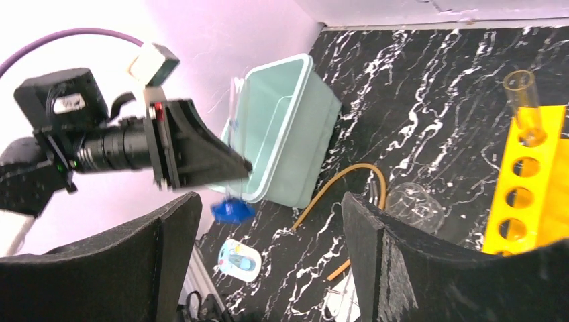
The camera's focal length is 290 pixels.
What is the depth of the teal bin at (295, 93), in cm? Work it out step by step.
True span ≈ 27.5 cm
Opposite edges: (260, 199), (304, 54)
Span in the image = √((304 - 260)² + (199 - 54)²) = 152 px
Depth = focal length · true span / span in the image = 290 · 27.5 / 152 = 52.5 cm
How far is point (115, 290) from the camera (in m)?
0.073
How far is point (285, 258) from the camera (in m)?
0.579
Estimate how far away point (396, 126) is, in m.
0.511
